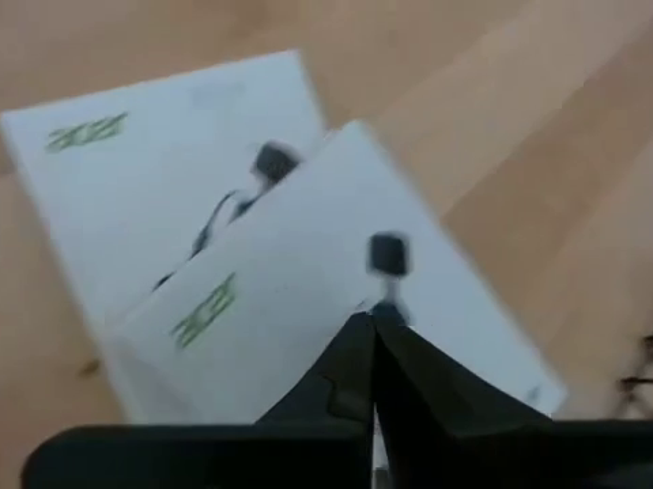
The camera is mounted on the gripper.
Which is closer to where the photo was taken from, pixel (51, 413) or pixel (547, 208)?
Should be pixel (51, 413).
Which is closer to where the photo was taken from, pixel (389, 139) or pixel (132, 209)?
Should be pixel (132, 209).
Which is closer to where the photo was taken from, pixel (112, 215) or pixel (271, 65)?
Should be pixel (112, 215).
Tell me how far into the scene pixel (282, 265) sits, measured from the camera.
It's 140 mm away.
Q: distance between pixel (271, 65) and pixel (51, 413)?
About 123 mm.
